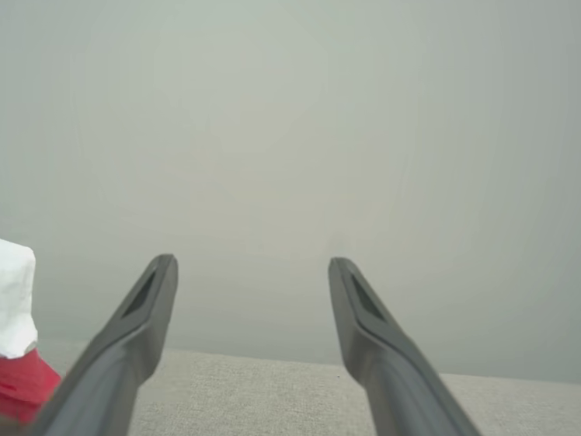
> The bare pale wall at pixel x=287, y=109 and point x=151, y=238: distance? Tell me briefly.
Straight line: 0.303 m.
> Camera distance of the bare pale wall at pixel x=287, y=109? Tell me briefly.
0.553 m, roughly.
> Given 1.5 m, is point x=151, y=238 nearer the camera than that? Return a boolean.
true
